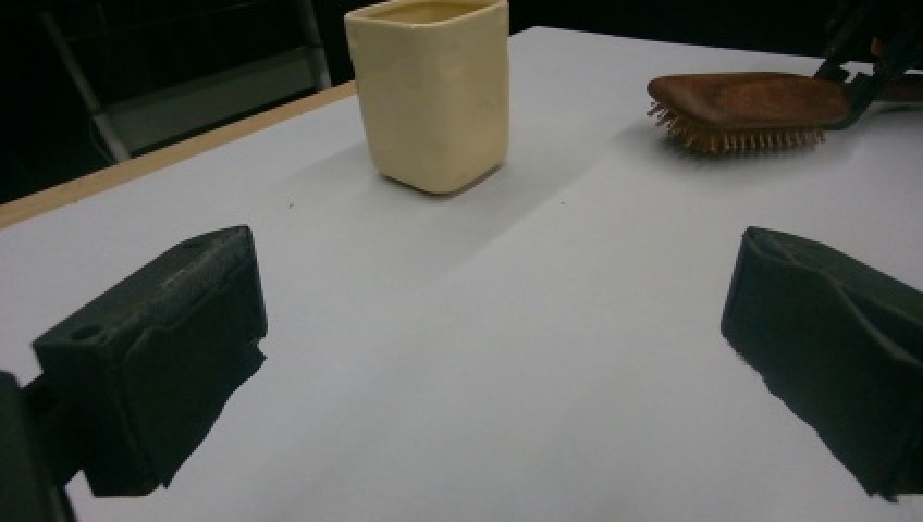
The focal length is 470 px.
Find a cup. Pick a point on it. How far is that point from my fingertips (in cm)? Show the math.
Where the fingertips would meet: pixel (482, 240), depth ≈ 10.8 cm
Cup: pixel (427, 44), depth ≈ 25.6 cm
Forward = object depth - fingertip depth = 25.6 - 10.8 = 14.8 cm
Right of the fingertips ≈ -2.3 cm
Down from the fingertips ≈ -11.3 cm
Straight-line distance = √(forward² + right² + down²) = √(14.8² + (-2.3)² + (-11.3)²) = 18.8 cm
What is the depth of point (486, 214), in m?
0.305
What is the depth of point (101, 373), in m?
0.057
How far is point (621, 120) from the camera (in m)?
0.409
